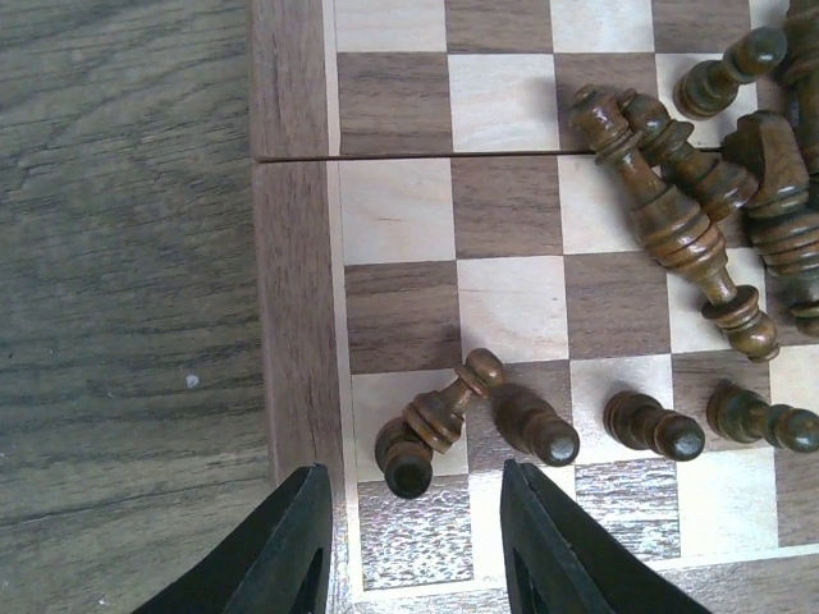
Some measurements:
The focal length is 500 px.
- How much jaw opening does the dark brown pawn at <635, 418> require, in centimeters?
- 1.2 centimeters
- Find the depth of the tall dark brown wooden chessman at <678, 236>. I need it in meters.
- Estimated at 0.127 meters.
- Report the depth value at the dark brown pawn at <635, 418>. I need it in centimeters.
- It's about 13.0 centimeters away.
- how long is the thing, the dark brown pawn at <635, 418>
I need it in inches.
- I'd say 1.1 inches.
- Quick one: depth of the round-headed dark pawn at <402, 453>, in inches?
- Somewhere near 4.5 inches.
